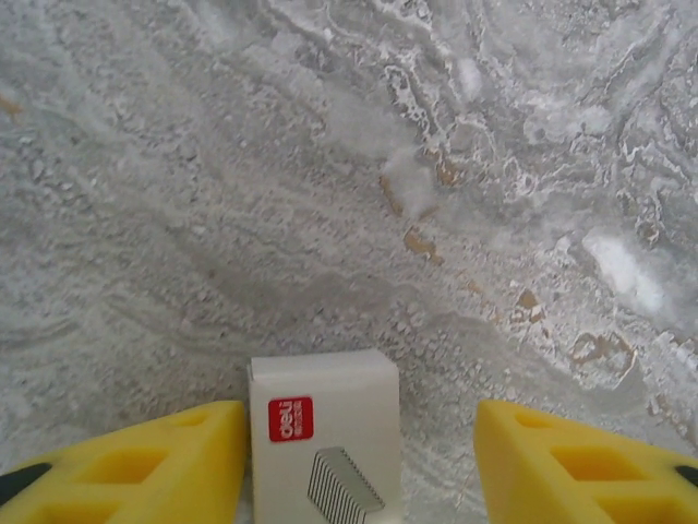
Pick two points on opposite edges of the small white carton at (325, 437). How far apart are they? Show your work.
Physical size ~ 3.0 cm
Opposite edges: (250, 440), (399, 436)
Apparent size = sqrt((399 - 250)**2 + (440 - 436)**2) = 149 px
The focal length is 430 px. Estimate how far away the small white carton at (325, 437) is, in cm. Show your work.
Distance from the camera = focal length * physical size / apparent size = 430 * 3.0 / 149 = 8.7 cm
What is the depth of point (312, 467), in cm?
8.4
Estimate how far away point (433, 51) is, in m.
0.107
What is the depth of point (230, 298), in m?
0.095
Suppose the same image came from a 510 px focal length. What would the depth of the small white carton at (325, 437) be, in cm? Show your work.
Distance from the camera = focal length * physical size / apparent size = 510 * 3.0 / 149 = 10.3 cm
